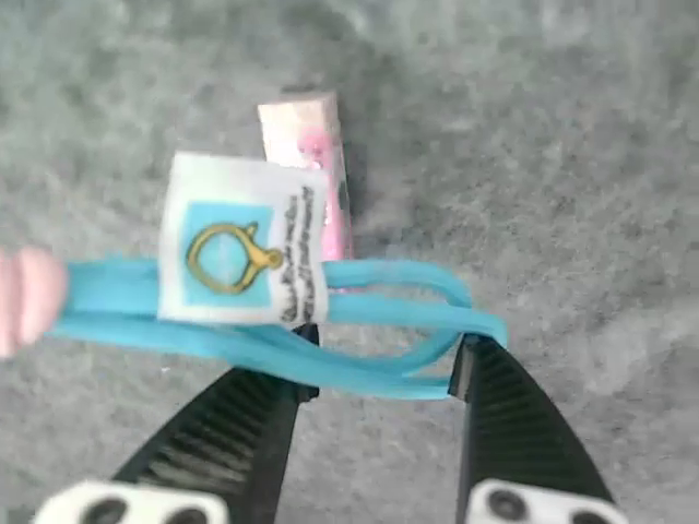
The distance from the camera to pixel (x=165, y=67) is 130 mm.
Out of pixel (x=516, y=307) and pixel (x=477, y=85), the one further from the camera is pixel (x=516, y=307).
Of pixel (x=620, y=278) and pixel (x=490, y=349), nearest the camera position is pixel (x=490, y=349).
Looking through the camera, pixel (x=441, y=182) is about 139 mm away.
